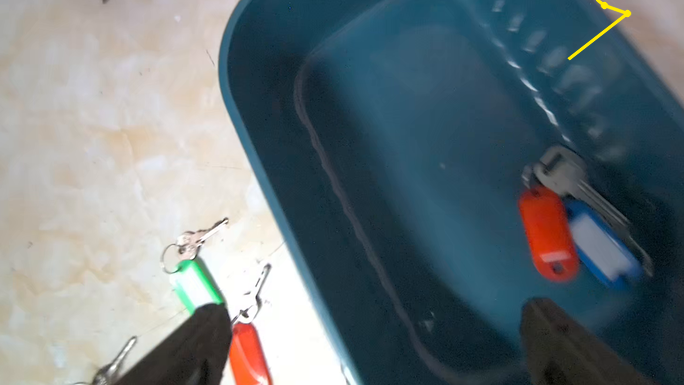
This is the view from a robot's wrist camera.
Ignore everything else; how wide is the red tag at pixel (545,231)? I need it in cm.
roughly 2.2 centimeters
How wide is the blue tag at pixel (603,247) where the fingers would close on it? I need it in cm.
Roughly 2.2 centimeters.
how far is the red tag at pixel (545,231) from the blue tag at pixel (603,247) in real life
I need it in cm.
I get 3.2 centimeters.
